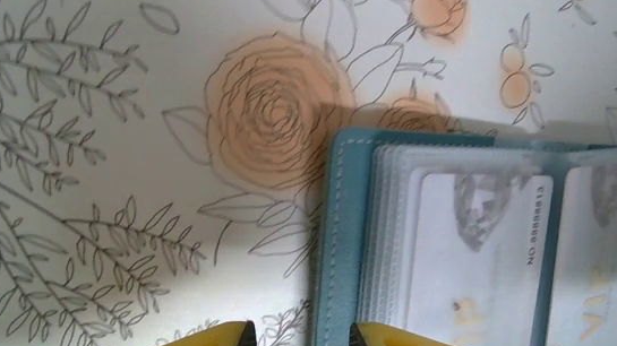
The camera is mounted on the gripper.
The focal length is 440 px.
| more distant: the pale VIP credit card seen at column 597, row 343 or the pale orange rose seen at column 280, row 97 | pale VIP credit card |
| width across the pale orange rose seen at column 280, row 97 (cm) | 3.4 |
